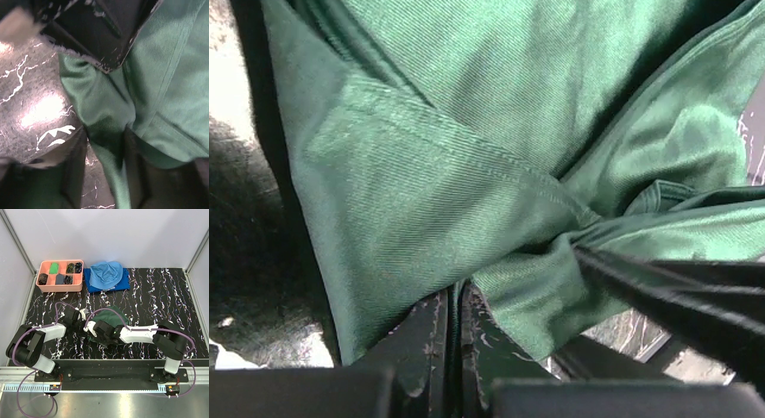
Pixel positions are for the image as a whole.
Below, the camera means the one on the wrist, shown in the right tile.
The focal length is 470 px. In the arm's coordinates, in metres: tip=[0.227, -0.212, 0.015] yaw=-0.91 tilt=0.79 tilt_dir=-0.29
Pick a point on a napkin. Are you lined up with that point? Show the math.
Napkin: at (438, 171)
Where the gripper would land, going straight down: (457, 294)
Offset right in the picture ≈ -0.007 m
Offset up in the picture ≈ 0.042 m
Picture right, in the arm's axes = (cos(yaw), sin(yaw)) = (cos(-0.91), sin(-0.91)) = (0.614, -0.790)
Picture up, in the arm's axes = (-sin(yaw), cos(yaw)) = (0.790, 0.614)
Move = offset right × picture right + offset up × picture up = -0.007 × (0.614, -0.790) + 0.042 × (0.790, 0.614) = (0.029, 0.031) m
Target = tip + move = (0.227, -0.212) + (0.029, 0.031) = (0.256, -0.181) m
Distance to move = √(0.029² + 0.031²) = 0.042 m
Lined up (within 0.02 m)? 0.042 ≥ 0.02, so no
